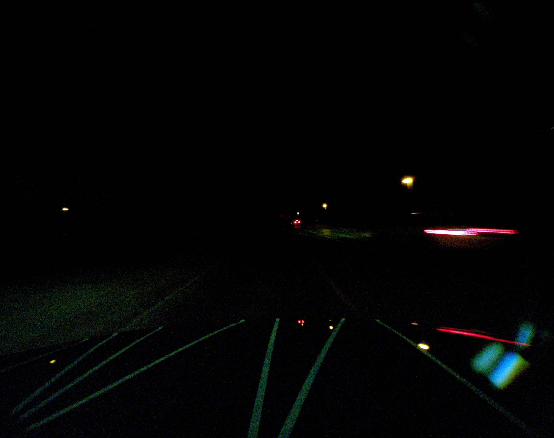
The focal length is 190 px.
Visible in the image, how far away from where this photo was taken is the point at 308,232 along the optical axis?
23750 millimetres

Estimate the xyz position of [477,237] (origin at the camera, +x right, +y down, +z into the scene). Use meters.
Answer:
(5.06, 0.42, 4.94)

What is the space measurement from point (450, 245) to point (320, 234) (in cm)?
1522

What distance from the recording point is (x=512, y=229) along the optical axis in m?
4.85

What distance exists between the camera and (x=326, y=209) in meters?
40.7

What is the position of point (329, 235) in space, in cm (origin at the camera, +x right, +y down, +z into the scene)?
(491, 139, 1848)

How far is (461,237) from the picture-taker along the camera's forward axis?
5.31 m

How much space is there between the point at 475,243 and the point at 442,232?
944 millimetres

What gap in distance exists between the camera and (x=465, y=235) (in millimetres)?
5251

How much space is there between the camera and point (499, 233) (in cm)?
479

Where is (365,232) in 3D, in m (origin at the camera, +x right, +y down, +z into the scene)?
(8.75, 1.13, 19.48)

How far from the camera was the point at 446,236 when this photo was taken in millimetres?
5715

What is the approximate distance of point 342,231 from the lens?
23.4 m

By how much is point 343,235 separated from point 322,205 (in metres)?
32.7

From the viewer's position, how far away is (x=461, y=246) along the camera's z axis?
206 inches
